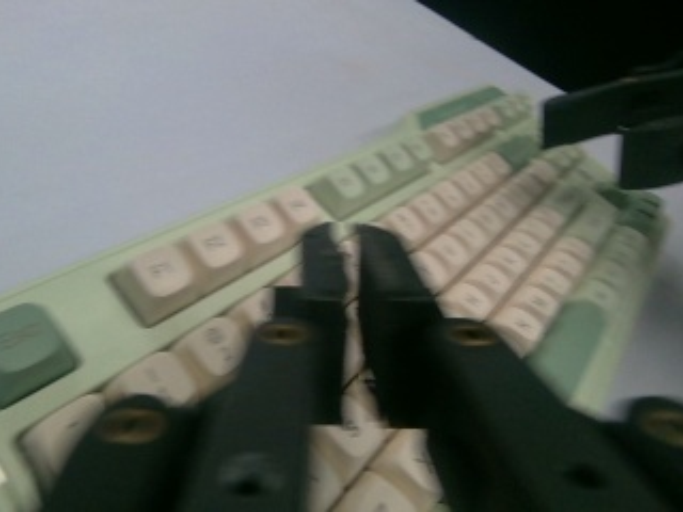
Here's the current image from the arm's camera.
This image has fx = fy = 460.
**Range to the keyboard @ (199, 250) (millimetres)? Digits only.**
131

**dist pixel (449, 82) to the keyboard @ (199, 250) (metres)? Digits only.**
0.343

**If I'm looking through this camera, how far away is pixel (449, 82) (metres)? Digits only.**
0.410

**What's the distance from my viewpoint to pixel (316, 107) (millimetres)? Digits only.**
298

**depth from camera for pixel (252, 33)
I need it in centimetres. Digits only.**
34.3

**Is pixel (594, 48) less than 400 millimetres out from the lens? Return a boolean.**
False

